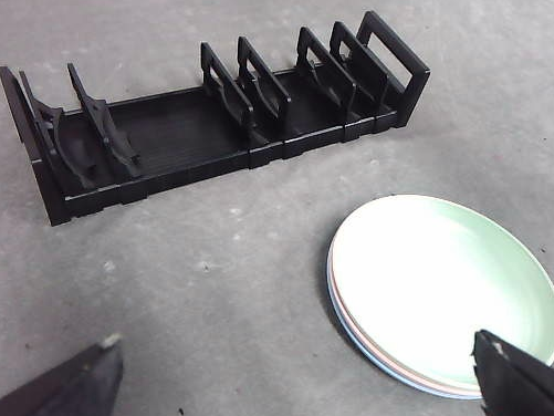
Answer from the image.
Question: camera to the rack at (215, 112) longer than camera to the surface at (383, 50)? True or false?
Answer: false

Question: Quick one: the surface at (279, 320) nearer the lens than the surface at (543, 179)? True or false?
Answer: true

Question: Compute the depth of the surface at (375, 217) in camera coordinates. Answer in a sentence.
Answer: The estimated depth of the surface at (375, 217) from the camera is 49.3 centimeters.

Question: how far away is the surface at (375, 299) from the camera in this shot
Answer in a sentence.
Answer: Looking through the camera, the surface at (375, 299) is about 44.4 centimeters away.

